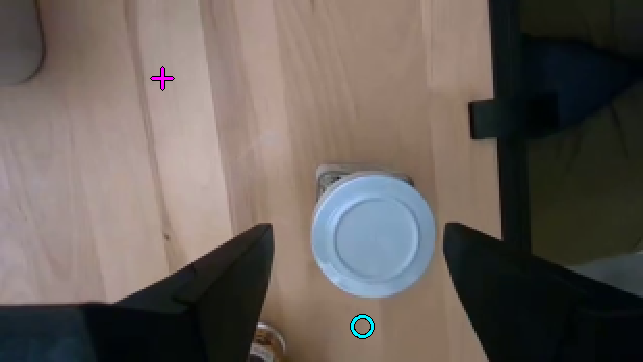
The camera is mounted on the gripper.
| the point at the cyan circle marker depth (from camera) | 23 cm |
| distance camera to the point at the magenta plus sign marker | 21 cm |
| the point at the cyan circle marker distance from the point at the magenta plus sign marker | 21 cm |
